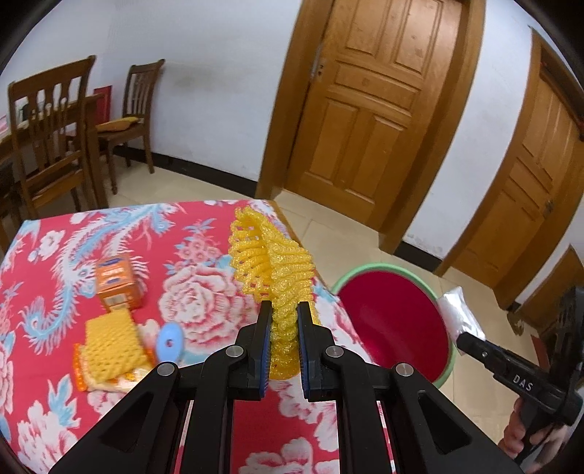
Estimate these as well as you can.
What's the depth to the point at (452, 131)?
81.6 cm
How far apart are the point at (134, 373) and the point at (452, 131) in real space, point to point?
139.9 cm
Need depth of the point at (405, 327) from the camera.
41.6 cm
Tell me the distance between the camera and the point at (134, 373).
13.8 cm
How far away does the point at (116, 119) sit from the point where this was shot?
119.6 cm
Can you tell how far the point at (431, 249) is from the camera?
125.8 cm
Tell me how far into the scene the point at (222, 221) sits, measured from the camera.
35.4 cm
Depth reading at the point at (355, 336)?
24.5 cm
